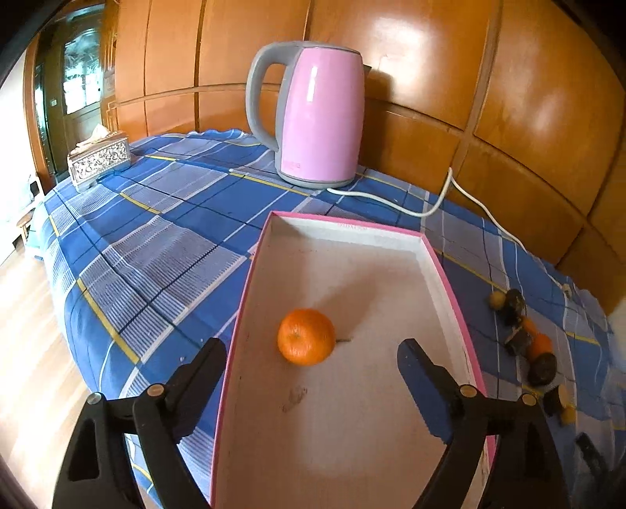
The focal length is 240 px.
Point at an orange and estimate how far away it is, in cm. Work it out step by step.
Pixel: (306, 337)
Endpoints: (277, 337), (336, 337)
Size in pixels = 336 - 277 = 59 px
Physical size ≈ 4.0 cm
Distance = focal length × physical size / size in pixels = 240 × 4.0 / 59 = 16.3 cm
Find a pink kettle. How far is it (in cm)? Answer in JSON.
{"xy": [313, 113], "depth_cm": 29.5}
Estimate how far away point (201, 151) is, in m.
0.489
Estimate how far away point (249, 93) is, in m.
0.273
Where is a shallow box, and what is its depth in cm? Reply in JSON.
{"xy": [417, 287], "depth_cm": 24.4}
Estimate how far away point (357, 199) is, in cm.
36.6
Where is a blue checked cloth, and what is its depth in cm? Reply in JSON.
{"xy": [164, 235], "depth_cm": 26.4}
